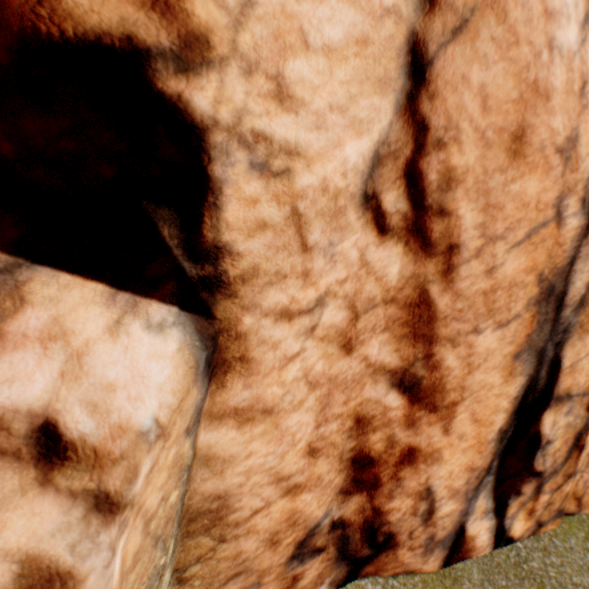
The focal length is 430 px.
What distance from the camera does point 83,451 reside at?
1.87 metres

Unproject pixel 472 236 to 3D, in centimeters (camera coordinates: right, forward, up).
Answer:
(151, 363, 50)

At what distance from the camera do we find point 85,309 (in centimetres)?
214

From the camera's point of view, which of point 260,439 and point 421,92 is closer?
point 421,92

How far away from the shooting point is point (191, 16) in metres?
1.82

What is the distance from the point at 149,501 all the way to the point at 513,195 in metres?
3.54

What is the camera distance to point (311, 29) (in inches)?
85.3

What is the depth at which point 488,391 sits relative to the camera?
15.3 ft

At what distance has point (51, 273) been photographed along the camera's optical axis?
7.01 feet

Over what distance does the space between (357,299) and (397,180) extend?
91 centimetres

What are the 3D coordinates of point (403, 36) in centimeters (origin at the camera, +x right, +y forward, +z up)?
(66, 253, 158)

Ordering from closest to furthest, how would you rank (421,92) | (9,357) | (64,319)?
(9,357) < (64,319) < (421,92)

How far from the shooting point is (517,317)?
172 inches

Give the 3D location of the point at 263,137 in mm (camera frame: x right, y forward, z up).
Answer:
(-168, 2230, 840)

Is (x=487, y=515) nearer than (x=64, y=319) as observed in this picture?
No

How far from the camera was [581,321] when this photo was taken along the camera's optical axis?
4974mm

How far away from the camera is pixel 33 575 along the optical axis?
1.68m

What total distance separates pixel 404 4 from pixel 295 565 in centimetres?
474

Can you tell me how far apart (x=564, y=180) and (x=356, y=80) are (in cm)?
256

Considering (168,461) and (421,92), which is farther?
(421,92)

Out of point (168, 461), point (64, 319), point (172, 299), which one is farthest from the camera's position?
point (172, 299)

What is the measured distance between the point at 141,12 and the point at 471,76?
232cm

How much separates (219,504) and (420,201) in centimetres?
272
